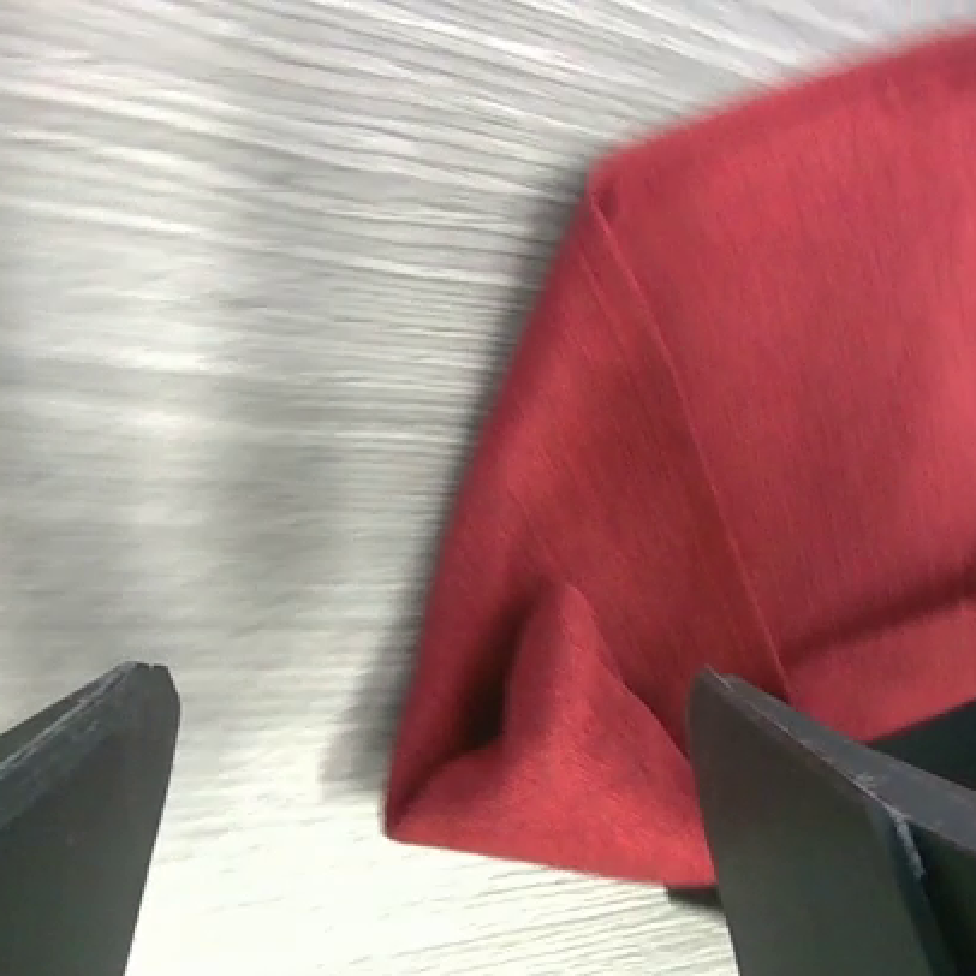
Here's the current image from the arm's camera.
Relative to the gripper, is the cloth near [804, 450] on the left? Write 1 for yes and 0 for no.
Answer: 0
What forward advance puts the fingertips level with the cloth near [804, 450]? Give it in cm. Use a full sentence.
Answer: Moving straight along its axis, the tool tip reaches the level of the cloth near [804, 450] after 11.2 centimeters.
